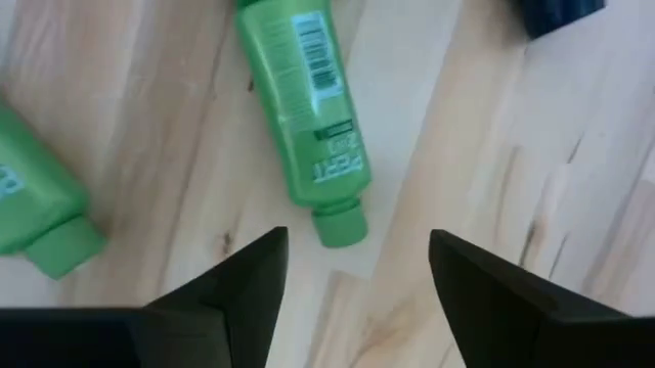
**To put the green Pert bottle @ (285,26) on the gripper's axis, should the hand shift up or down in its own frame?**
up

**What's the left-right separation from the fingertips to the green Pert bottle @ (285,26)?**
2.6 centimetres left

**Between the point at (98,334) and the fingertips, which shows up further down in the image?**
the point at (98,334)

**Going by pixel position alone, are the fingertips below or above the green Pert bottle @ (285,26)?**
below

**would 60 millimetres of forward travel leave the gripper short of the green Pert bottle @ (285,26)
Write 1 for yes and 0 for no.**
0

